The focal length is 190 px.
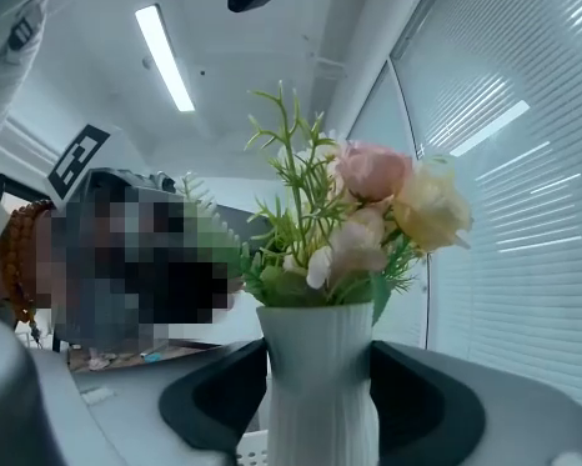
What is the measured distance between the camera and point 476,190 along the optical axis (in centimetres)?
39.1

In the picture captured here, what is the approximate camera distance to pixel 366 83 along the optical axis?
1.22 m

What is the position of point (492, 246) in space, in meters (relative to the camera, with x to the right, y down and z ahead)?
(0.526, 0.022, 0.327)

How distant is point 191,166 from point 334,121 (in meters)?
2.40

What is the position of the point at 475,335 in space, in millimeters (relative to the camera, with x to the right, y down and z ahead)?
(511, 283, 327)

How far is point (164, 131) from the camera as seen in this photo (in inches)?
119.88

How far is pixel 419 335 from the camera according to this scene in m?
0.56

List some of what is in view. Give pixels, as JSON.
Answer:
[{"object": "white ribbed vase", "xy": [319, 425]}]

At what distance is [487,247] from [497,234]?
0.05 meters

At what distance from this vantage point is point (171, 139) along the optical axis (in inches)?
126.74

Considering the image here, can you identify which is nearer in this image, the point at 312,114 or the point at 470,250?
the point at 470,250

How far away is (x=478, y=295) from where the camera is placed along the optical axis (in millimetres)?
348

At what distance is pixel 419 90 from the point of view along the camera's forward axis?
650mm

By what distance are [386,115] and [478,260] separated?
990mm

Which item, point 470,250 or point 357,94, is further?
point 357,94

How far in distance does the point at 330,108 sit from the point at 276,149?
3.643 feet

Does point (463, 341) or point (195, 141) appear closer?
point (463, 341)

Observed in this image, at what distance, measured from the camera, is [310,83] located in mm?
2186
